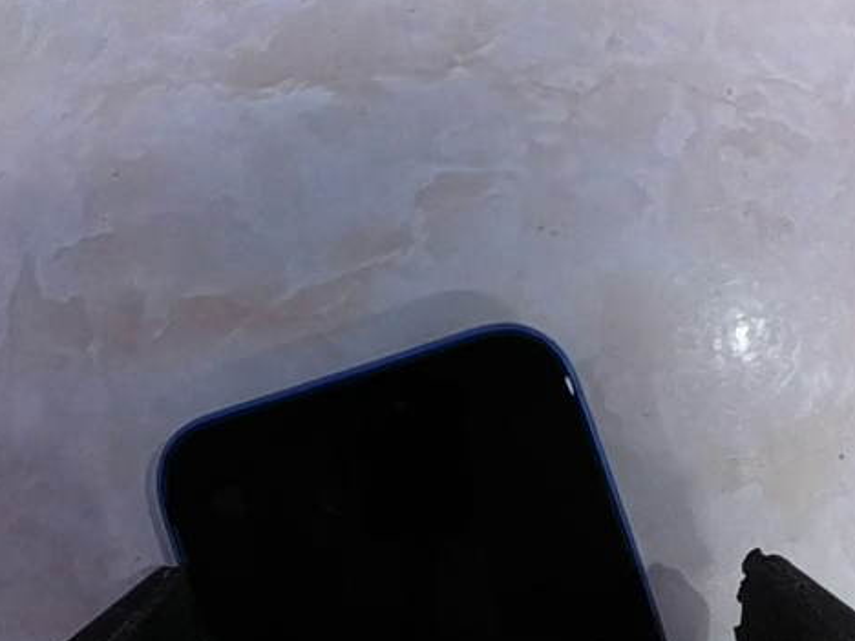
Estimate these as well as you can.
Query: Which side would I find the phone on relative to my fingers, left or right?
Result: left
